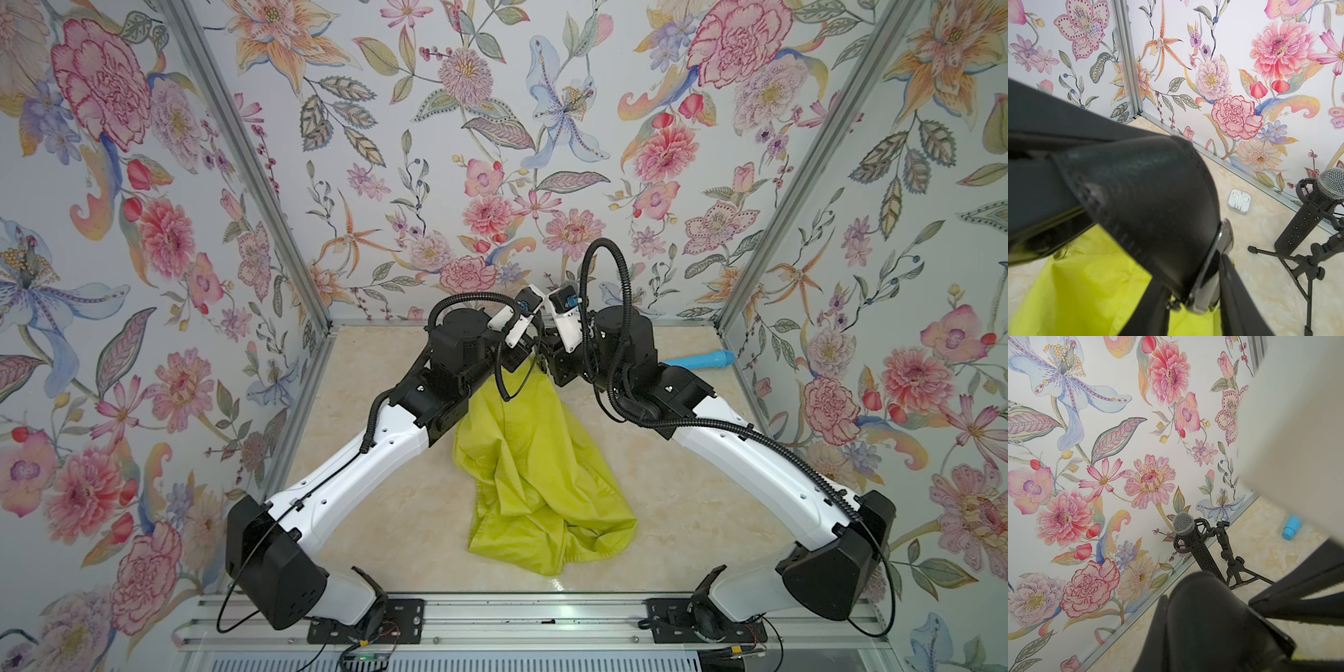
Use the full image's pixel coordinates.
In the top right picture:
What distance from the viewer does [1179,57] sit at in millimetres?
544

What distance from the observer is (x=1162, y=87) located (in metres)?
0.67

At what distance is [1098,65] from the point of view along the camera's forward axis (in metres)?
0.65

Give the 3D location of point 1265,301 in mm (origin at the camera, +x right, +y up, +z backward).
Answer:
(186, -254, -377)

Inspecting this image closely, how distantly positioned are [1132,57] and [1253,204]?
2.057 feet

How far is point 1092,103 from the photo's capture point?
0.70 metres

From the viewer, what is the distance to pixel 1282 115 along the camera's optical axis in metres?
0.42

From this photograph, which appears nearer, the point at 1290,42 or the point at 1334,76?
the point at 1334,76

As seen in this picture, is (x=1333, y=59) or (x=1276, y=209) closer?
(x=1333, y=59)

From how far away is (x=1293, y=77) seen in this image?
36.7 centimetres

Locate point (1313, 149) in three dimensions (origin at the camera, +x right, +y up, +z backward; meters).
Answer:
(0.329, 0.041, -0.414)

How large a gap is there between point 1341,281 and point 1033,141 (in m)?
0.58

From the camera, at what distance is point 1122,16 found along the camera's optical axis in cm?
59.9

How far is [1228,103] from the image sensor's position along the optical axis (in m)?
0.51

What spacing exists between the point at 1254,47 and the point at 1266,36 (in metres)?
0.03

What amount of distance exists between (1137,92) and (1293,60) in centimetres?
58.6
